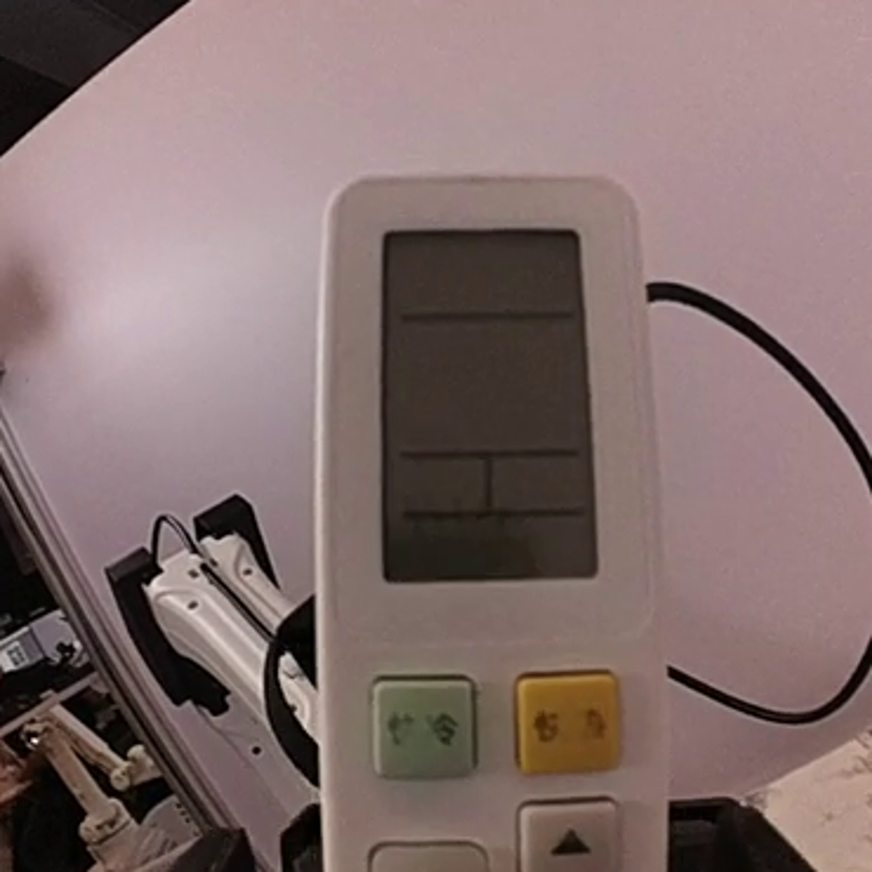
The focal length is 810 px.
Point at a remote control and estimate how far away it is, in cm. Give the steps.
Pixel: (486, 602)
Endpoints: (319, 604), (656, 598)
Span in the image = sqrt((656 - 319)^2 + (604 - 598)^2) = 337 px
Actual span: about 3.3 cm
Distance = focal length * actual span / span in the image = 810 * 3.3 / 337 = 7.9 cm
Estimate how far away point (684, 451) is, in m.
0.696
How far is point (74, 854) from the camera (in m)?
2.920
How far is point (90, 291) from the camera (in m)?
0.764
